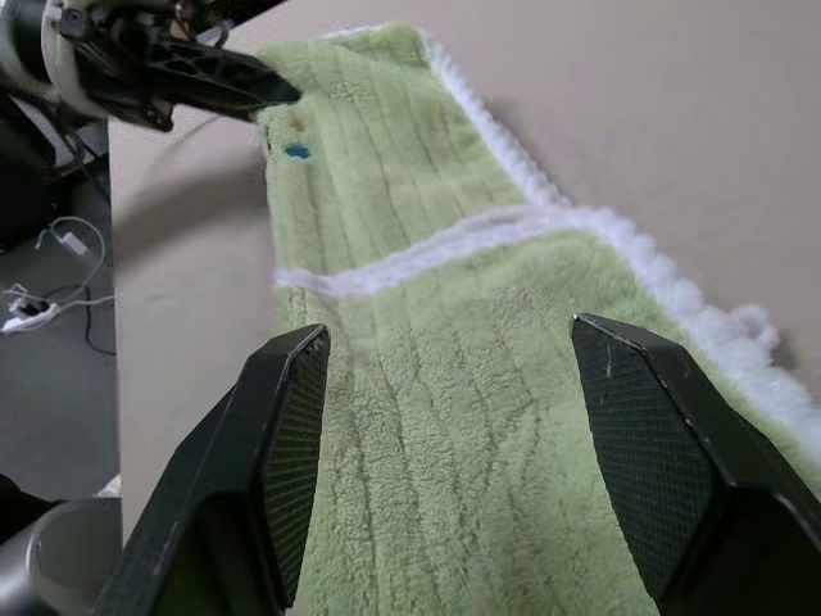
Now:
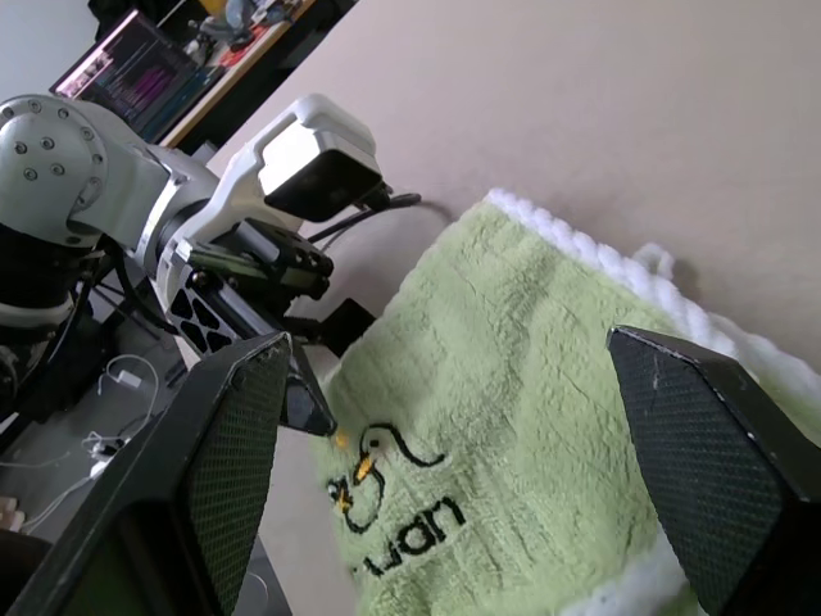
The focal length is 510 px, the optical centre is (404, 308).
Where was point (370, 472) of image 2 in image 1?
moved
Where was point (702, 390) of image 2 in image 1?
on the gripper
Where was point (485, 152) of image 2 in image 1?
[549, 118]
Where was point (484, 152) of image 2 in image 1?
[547, 118]
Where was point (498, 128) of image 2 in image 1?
[572, 96]
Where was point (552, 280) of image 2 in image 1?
moved
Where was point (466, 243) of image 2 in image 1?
moved
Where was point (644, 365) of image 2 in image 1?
on the gripper
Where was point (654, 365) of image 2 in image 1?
on the gripper
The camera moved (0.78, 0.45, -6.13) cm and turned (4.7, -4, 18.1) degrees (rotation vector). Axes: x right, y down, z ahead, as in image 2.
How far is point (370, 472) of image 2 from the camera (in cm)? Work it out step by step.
Same point in image 1: it moved, so can't triangulate
Estimated depth: about 16.5 cm
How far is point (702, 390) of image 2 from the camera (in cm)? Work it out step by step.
Same point in image 1: it moves with the camera, so can't triangulate
Estimated depth: about 7.1 cm
